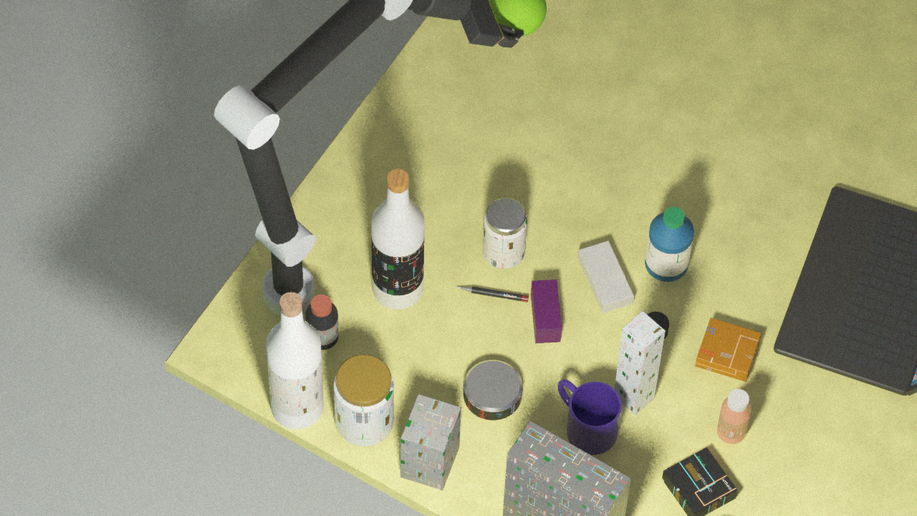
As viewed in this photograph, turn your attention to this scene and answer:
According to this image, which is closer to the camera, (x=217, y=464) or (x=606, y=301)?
(x=606, y=301)

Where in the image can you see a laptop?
[858,294]

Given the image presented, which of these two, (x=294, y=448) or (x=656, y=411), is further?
(x=294, y=448)

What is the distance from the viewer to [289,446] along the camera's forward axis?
16.055 ft

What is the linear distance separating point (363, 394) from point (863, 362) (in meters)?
0.745

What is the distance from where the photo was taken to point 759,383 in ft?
13.777

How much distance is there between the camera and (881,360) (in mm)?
4209

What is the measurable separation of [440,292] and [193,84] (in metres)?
1.159

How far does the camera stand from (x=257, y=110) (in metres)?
3.758

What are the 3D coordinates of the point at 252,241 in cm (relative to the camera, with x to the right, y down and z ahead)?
(-36.4, -3.0, 510.0)

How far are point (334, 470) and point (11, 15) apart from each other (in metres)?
1.120

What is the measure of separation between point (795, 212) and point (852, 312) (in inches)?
7.68

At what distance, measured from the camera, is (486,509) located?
160.90 inches

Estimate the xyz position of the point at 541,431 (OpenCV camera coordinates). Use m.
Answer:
(0.113, 0.235, 3.915)

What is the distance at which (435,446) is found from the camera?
399.9 centimetres

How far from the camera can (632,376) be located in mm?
4089

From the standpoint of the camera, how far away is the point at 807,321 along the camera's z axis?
4240mm

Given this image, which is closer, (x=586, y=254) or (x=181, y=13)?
(x=586, y=254)

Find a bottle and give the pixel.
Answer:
(669,245)
